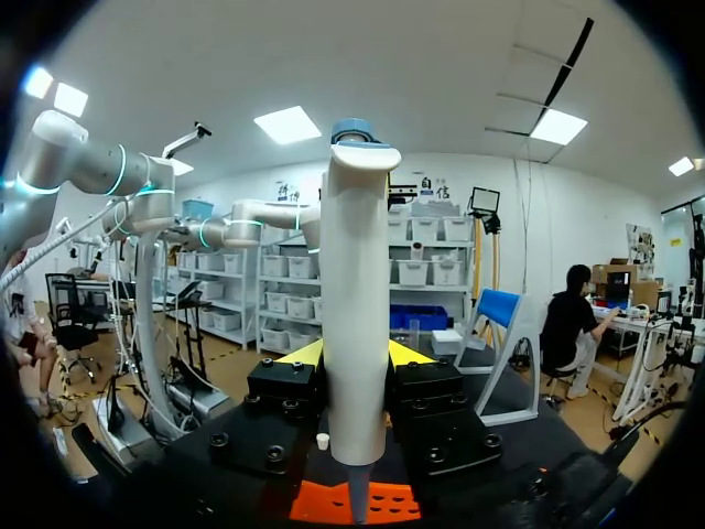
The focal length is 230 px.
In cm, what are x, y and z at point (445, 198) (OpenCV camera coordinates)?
(107.2, -70.9, 262.2)

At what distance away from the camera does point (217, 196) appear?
3.561 m

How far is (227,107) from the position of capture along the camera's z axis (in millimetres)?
1763

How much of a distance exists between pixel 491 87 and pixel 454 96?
1.244ft

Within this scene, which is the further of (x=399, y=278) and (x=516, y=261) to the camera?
(x=516, y=261)

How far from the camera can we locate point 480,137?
2.166m

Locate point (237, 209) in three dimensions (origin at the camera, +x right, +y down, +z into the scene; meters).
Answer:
(-0.442, -0.175, 0.767)

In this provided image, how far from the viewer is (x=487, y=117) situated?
1.780m

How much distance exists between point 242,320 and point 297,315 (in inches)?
32.77

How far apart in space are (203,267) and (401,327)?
9.225ft

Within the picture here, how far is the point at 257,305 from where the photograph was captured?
8.400 ft

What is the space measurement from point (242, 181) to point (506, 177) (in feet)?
13.085

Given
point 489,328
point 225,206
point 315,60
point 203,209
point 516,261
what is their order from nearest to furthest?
point 315,60
point 489,328
point 516,261
point 203,209
point 225,206

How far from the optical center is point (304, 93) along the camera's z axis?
1718mm

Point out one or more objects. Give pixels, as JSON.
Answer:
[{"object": "pipette", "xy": [358, 276]}]

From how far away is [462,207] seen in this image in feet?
8.420

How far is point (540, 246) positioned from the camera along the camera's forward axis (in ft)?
7.452

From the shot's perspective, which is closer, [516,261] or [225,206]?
[516,261]
